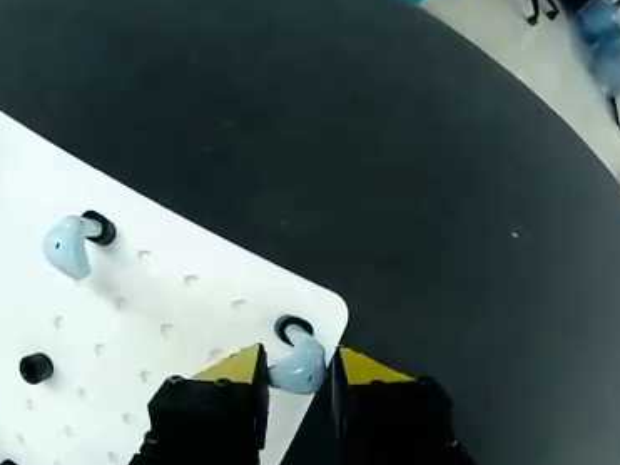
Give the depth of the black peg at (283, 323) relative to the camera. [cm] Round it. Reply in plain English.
Looking through the camera, the black peg at (283, 323) is about 12 centimeters away.
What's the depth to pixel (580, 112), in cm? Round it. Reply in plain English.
Pixel (580, 112) is at a depth of 146 centimeters.
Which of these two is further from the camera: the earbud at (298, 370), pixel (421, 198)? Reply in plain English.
Given the earbud at (298, 370) and pixel (421, 198), the farther one from the lens is pixel (421, 198).
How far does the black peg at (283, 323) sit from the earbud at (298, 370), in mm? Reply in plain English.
The black peg at (283, 323) lies at a distance from the earbud at (298, 370) of about 35 millimeters.
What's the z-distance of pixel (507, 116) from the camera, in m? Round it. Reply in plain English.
The range from the camera to pixel (507, 116) is 0.19 meters.
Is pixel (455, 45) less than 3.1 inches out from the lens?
No
